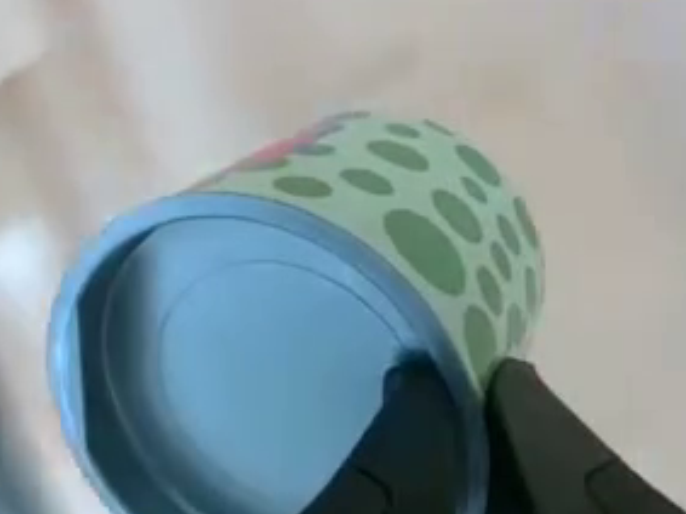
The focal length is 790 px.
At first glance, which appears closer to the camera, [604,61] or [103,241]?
[103,241]

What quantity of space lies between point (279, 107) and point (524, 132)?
0.074 meters

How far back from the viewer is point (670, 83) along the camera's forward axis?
20.1 centimetres

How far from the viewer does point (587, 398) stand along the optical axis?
0.757 ft

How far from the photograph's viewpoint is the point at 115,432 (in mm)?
122

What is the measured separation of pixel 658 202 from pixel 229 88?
0.130 meters

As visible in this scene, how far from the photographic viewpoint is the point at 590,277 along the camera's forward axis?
0.221 meters

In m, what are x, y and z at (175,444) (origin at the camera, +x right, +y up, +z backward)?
(-0.026, -0.030, -0.124)

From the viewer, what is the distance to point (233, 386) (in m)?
0.119

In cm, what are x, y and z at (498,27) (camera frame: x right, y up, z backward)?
(4.2, 6.2, -21.2)

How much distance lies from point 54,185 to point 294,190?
0.655ft

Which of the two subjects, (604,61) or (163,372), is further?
(604,61)

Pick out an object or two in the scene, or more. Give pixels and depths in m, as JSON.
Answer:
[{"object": "green-dotted can", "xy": [301, 352], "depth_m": 0.113}]

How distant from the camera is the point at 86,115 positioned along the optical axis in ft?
0.864

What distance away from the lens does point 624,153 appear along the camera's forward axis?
0.209 meters

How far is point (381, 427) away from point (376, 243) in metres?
0.023

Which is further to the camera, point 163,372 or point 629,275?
point 629,275

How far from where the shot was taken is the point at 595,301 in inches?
8.76
